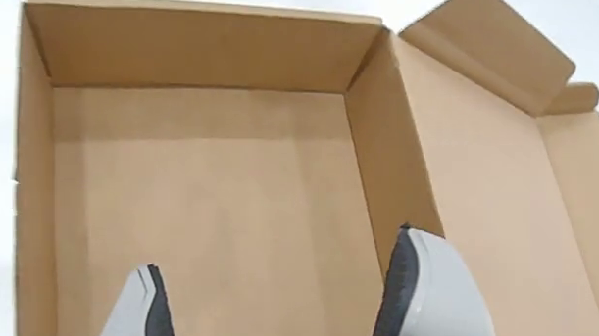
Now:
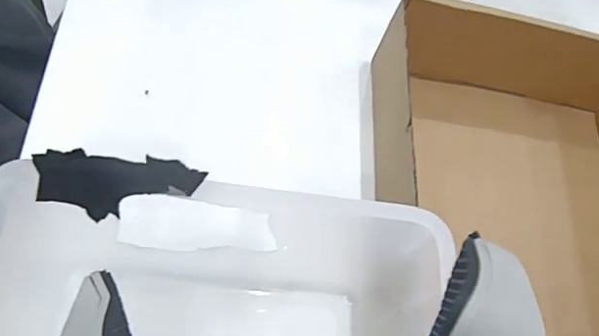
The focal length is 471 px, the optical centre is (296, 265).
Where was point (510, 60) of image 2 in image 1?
[206, 52]
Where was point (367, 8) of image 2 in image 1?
hidden
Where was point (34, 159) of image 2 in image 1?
out of view
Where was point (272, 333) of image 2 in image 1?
out of view
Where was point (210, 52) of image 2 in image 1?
out of view
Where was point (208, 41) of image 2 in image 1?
out of view
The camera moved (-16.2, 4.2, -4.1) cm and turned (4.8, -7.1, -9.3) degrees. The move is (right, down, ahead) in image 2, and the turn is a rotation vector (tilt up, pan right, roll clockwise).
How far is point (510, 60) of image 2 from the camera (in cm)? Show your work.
Same point in image 1: (206, 52)
Lens distortion: too large to triangulate
Estimated depth ≈ 34.7 cm
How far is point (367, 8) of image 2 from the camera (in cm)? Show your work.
Same point in image 1: hidden, so can't triangulate
Estimated depth ≈ 38.9 cm
